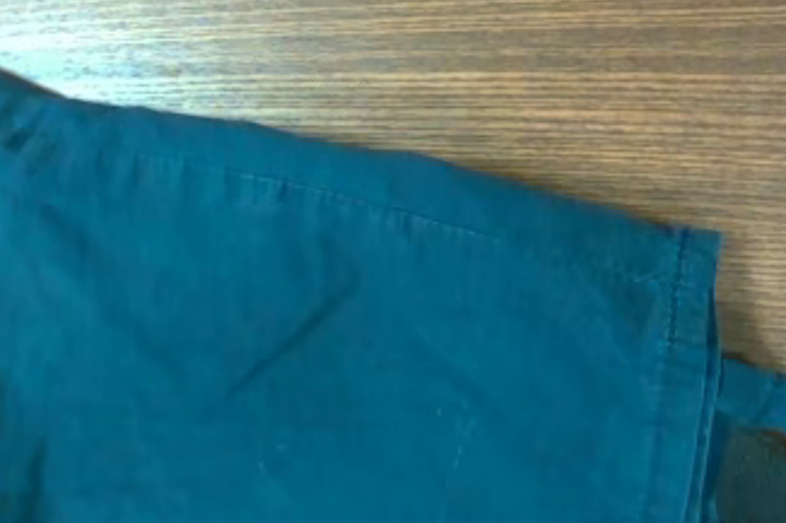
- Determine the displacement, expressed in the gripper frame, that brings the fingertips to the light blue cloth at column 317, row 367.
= Left 15 millimeters, then down 92 millimeters, then forward 133 millimeters.
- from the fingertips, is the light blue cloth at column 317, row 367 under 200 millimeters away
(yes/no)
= Yes.
